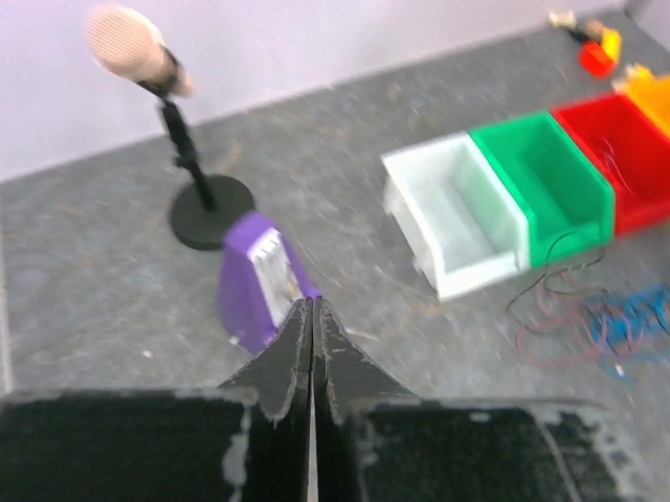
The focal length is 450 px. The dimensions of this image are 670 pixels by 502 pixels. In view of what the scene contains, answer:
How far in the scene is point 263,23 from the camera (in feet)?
1.98

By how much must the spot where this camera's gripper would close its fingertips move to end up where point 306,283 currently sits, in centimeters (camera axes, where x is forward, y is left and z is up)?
(32.2, 2.3, -1.5)

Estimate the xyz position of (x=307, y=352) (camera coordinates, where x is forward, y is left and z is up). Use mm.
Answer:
(98, 6, -22)

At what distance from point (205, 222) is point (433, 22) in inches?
19.15

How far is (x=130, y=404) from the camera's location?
0.03 meters

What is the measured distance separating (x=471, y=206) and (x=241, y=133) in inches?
13.85

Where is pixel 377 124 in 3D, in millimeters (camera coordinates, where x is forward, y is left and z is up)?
(694, -64, 193)

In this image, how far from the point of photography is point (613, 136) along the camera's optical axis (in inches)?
25.68

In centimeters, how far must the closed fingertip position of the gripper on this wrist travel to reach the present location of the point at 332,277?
41.5

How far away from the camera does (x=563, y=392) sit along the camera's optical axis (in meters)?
0.50

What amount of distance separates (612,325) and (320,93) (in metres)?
0.53

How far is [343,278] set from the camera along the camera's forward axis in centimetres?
56.4

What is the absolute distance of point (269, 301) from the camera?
1.350ft

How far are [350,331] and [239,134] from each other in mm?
349

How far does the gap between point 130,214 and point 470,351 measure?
1.541ft

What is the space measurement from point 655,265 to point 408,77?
451 millimetres

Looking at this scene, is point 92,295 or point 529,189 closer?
point 92,295

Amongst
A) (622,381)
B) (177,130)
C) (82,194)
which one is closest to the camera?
(177,130)

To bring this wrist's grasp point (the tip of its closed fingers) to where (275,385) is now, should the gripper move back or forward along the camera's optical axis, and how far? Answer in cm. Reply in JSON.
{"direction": "back", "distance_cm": 6.9}

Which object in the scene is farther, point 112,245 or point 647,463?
point 112,245

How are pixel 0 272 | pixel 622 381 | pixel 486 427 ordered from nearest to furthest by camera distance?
pixel 486 427 → pixel 622 381 → pixel 0 272

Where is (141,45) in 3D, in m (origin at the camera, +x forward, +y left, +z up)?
(0.332, 0.146, 0.155)

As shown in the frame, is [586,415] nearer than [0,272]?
Yes

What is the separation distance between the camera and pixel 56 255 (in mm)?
567

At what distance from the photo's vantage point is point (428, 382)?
0.50 m

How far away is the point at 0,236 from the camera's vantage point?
22.72 inches

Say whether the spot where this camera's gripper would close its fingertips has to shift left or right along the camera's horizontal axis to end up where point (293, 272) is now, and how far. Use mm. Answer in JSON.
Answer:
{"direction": "left", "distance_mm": 32}
